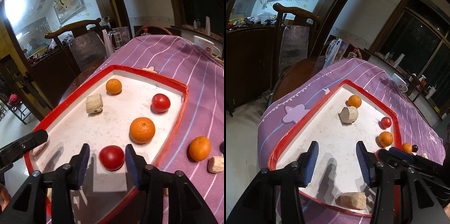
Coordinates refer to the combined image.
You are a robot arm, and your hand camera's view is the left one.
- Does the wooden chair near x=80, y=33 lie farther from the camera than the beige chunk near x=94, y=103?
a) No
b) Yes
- b
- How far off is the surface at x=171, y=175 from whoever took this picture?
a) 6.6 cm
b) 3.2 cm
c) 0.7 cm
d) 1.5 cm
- a
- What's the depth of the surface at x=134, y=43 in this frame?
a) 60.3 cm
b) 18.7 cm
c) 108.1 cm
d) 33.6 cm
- d
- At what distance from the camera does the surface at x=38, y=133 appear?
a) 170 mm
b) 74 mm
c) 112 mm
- c
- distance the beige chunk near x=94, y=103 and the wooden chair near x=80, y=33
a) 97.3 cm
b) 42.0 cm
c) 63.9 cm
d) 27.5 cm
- c
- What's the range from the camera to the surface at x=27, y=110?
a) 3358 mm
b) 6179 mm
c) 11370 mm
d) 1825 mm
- d
